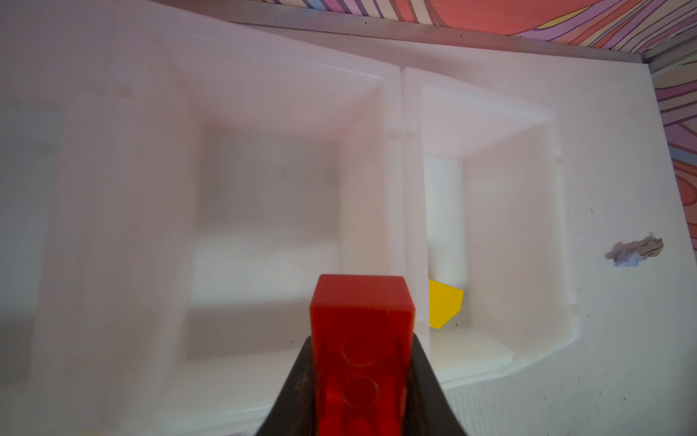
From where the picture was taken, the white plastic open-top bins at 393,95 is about 13 centimetres away.
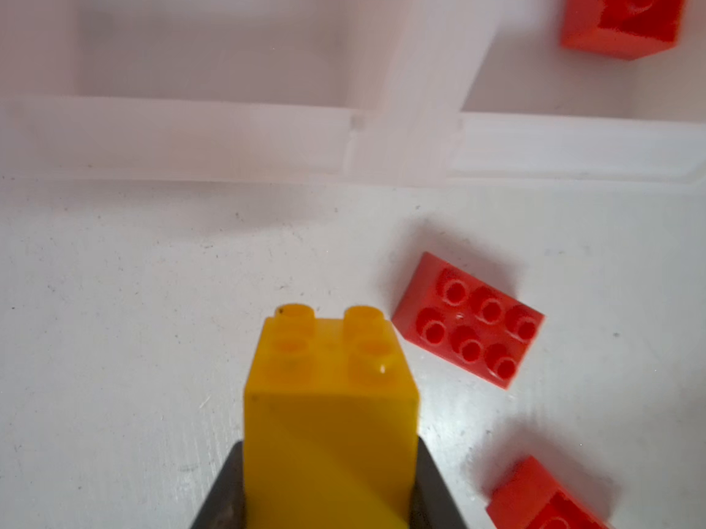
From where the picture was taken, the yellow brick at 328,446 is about 7 centimetres away.
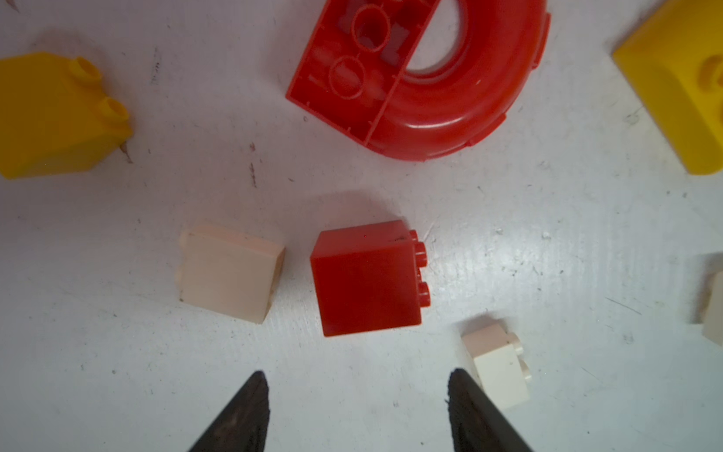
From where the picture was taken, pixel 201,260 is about 12 centimetres away.
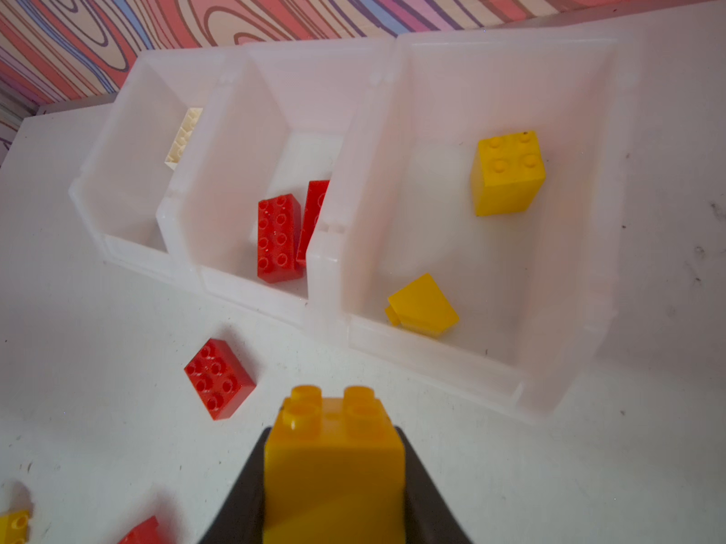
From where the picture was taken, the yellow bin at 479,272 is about 22 centimetres away.
